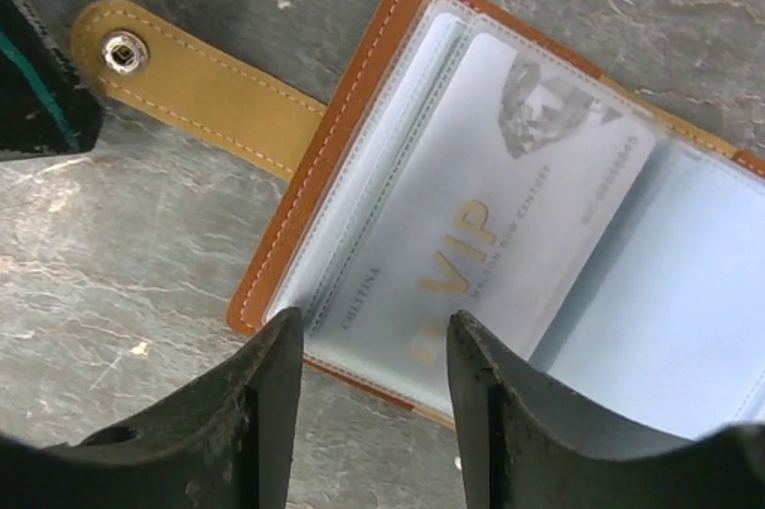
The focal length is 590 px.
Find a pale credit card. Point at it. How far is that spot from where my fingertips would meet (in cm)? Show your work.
Where the fingertips would meet: pixel (373, 324), depth: about 14.9 cm
Pale credit card: pixel (493, 216), depth: about 14.9 cm
Forward = object depth - fingertip depth = 14.9 - 14.9 = 0.0 cm
Right of the fingertips: about 3.0 cm
Down from the fingertips: about -2.7 cm
Distance = sqrt(forward^2 + right^2 + down^2) = sqrt(0.0^2 + 3.0^2 + (-2.7)^2) = 4.0 cm
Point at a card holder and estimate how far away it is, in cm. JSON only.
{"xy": [479, 178], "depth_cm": 14.7}
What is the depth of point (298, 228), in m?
0.151
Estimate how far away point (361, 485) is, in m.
0.171
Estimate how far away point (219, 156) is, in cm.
14.8
